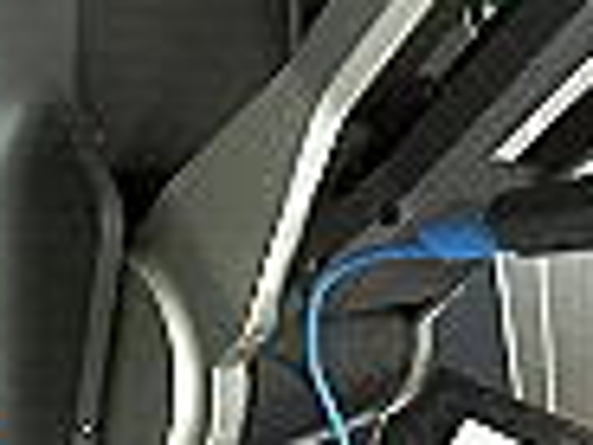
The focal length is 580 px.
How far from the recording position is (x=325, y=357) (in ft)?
0.839

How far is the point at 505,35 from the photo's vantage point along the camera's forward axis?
16.5 cm

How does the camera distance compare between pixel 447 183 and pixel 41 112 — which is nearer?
pixel 447 183

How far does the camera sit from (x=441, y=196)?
193 millimetres

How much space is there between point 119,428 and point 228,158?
12.6cm

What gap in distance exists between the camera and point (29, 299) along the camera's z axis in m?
0.228

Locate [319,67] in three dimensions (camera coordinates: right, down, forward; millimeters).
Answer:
(7, -51, 199)

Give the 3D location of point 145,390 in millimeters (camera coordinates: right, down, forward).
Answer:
(-62, 68, 227)

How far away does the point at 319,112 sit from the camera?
7.78 inches

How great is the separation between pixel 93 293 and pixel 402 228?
121mm

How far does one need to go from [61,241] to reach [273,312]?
3.62 inches

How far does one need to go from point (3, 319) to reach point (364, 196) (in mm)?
155

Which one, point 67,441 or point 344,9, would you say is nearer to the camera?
point 344,9

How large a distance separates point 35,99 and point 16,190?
0.039 meters

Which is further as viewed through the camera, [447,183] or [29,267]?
[29,267]

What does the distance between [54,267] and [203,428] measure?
8.8cm

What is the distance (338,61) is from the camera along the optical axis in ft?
0.638

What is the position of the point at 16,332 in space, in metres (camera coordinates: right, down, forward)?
(-0.117, 0.046, 0.229)

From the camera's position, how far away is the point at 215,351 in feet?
0.691

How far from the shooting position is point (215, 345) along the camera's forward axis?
0.211 m

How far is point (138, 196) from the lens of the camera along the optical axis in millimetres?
315
